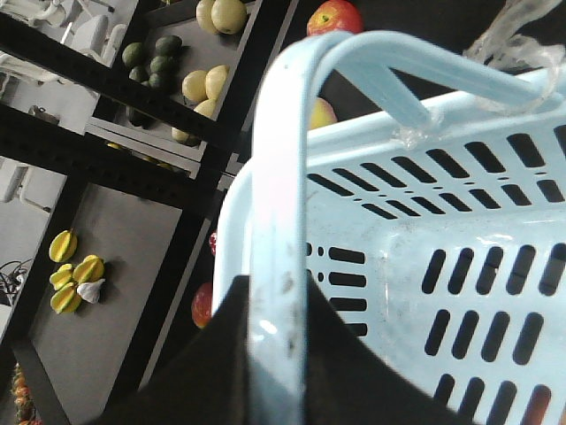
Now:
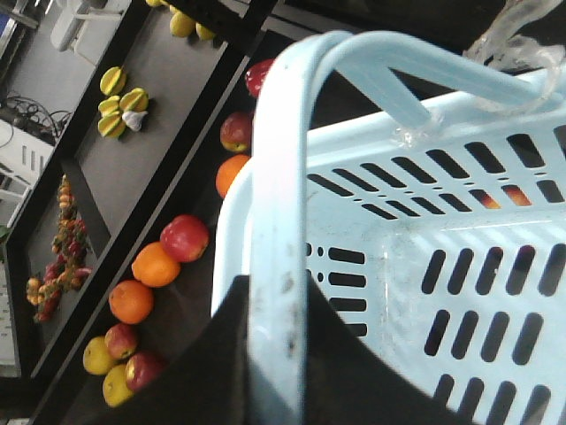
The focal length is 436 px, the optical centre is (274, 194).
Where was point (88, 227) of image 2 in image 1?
out of view
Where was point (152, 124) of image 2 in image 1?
[111, 292]
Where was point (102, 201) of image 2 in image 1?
[64, 391]
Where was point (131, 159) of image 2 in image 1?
[92, 337]
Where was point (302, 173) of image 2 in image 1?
moved
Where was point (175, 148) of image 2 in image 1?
[142, 328]
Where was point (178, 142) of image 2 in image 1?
[144, 321]
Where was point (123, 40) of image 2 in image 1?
[69, 200]
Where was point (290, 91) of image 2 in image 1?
moved
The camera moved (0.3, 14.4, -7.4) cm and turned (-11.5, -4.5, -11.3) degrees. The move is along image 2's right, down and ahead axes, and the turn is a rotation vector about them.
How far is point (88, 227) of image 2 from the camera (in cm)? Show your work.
Match in image 1: out of view, so can't triangulate
Estimated depth ≈ 123.7 cm
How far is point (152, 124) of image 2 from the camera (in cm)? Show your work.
Match in image 1: (111, 292)
Lens distortion: small
Without the rotation = (111, 292) rotated by (11.5, 4.5, 11.3) degrees = (144, 173)
Shift in y = 173 - 124 = 49 px
Pixels from centre = 173 - 194 = -21 px
Depth = (focal length * move down - pixels from centre * move ahead) / shift = (436 * 14.4 - (-21) * (-7.4)) / 49 = (6278.4 - 155.4) / 49 = 6123 / 49 = 125.0 cm
